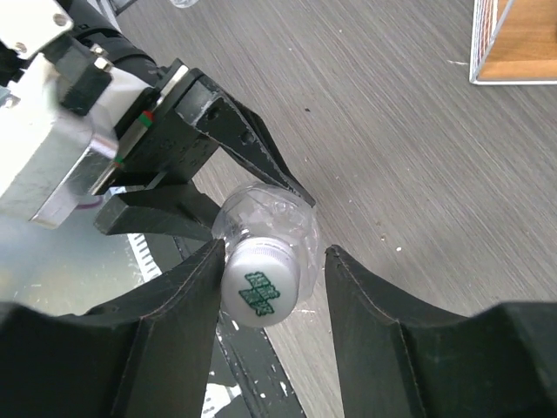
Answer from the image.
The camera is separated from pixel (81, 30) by 17.9 centimetres.
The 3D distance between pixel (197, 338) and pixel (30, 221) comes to 7.0 centimetres.
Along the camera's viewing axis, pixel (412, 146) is 40.9 centimetres out.
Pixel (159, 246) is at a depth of 48.2 centimetres.
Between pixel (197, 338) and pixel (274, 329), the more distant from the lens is pixel (274, 329).
